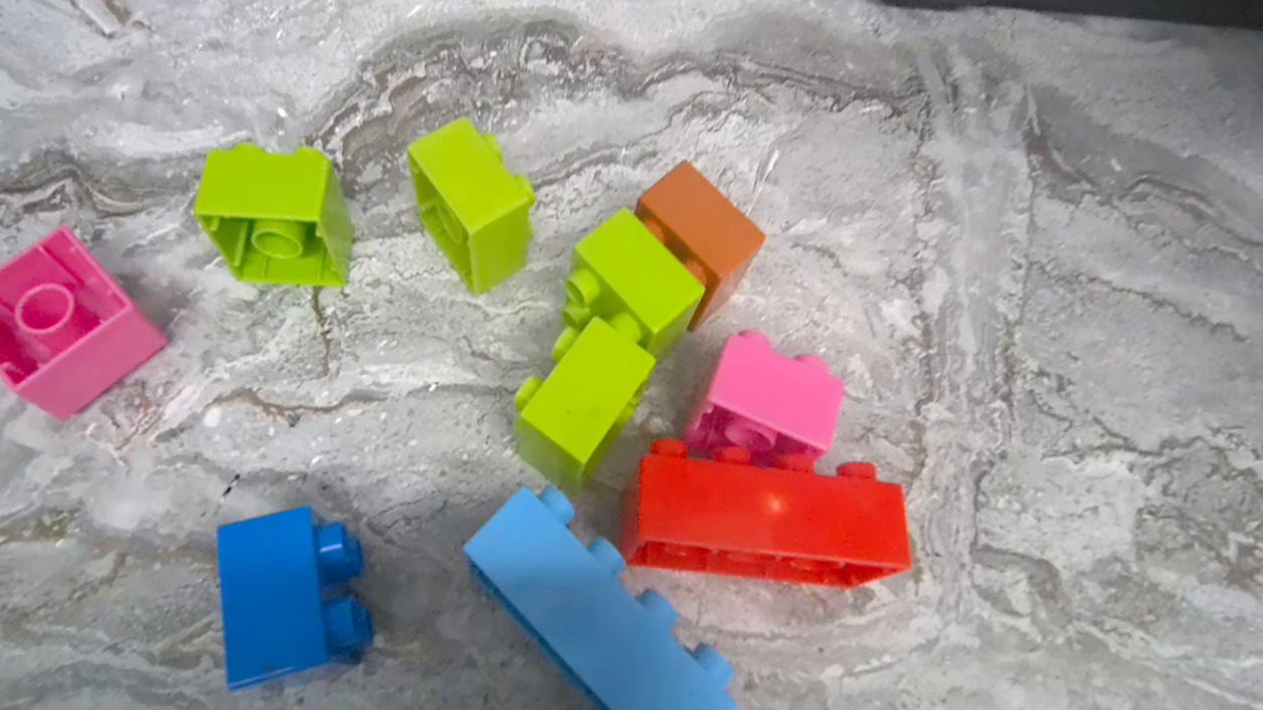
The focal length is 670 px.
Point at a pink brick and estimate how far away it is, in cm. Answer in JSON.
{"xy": [49, 318], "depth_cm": 17.3}
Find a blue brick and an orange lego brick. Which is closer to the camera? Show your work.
Blue brick: pixel (658, 690), depth ≈ 14.0 cm
Orange lego brick: pixel (691, 218), depth ≈ 18.4 cm
Comparison: 14.0 < 18.4
Answer: blue brick
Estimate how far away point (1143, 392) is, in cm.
21.4
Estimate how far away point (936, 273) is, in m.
0.22
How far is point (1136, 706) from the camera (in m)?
0.18
